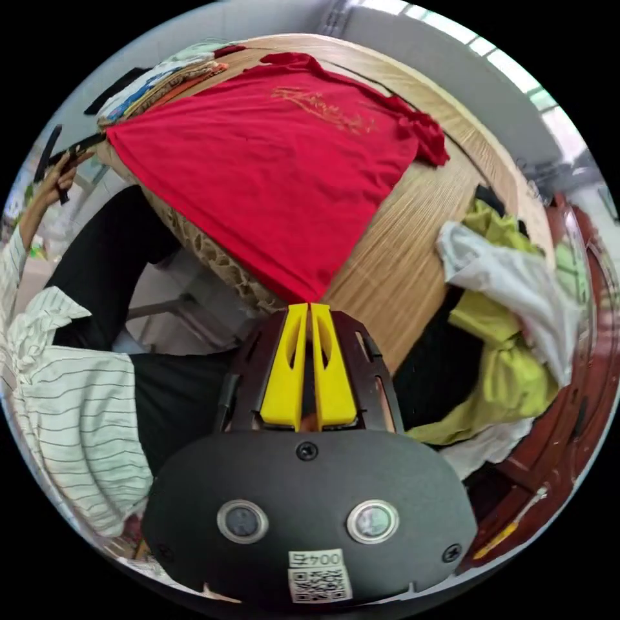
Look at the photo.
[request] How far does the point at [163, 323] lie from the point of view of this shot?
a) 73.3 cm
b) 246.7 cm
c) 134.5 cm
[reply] a
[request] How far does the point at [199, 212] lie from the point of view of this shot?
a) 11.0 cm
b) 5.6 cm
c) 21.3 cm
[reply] c
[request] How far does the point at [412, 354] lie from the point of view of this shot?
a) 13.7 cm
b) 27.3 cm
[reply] b
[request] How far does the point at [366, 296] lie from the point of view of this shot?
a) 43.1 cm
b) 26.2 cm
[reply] b
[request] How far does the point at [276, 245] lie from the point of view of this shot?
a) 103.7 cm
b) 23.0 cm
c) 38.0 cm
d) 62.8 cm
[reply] b
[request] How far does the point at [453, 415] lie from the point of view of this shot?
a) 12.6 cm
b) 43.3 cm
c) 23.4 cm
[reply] c
